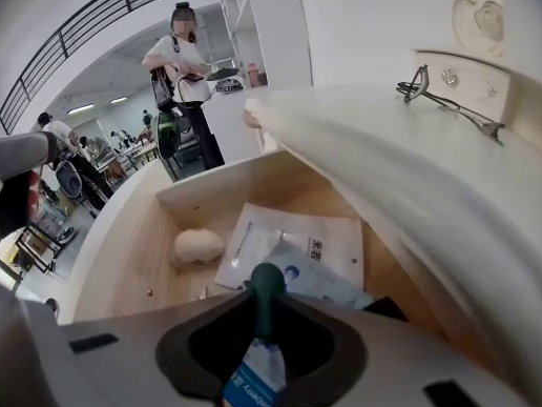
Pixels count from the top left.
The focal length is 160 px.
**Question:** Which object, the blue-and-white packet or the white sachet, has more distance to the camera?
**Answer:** white sachet

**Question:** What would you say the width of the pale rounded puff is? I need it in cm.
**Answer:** 3.8

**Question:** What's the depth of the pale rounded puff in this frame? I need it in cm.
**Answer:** 16.9

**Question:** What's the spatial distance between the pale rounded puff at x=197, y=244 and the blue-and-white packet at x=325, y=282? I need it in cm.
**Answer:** 13.9

